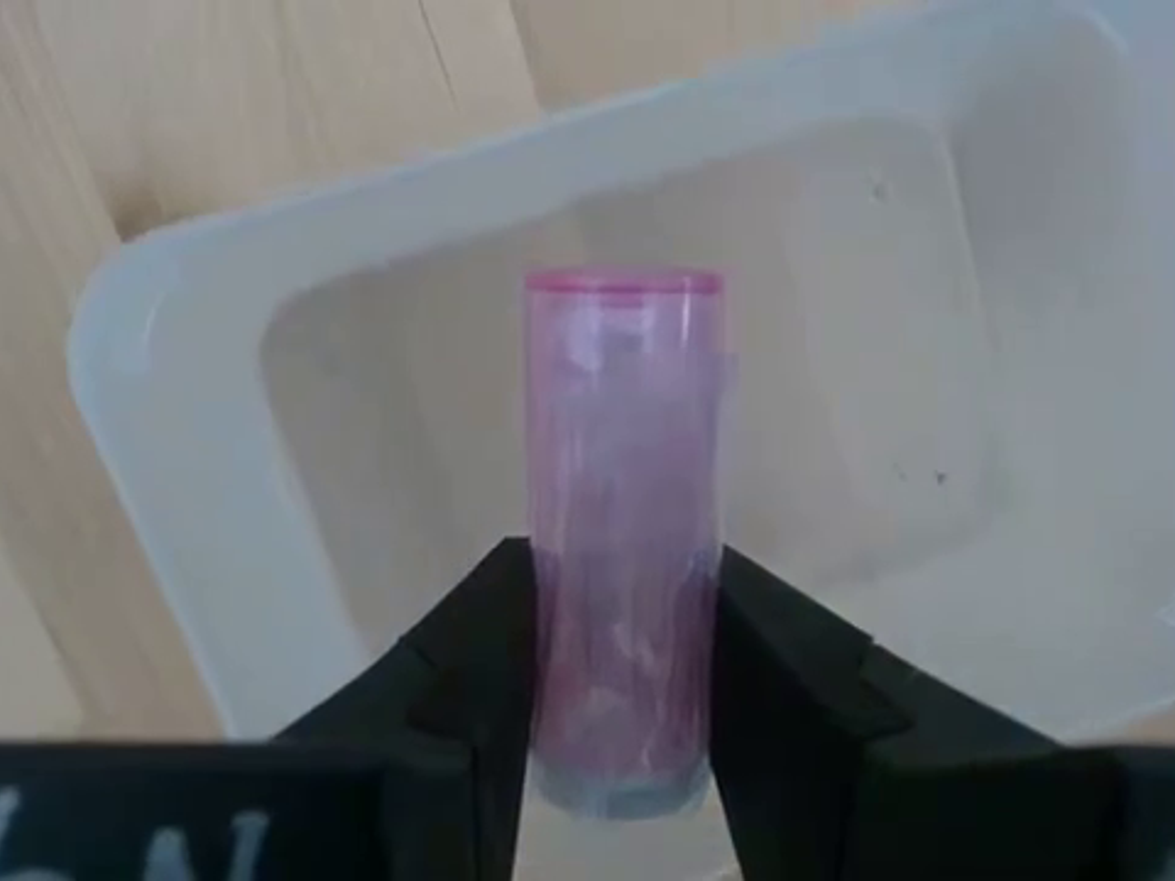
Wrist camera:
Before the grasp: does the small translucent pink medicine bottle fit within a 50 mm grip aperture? yes
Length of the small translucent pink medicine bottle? 61 mm
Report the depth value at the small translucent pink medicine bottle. 87 mm
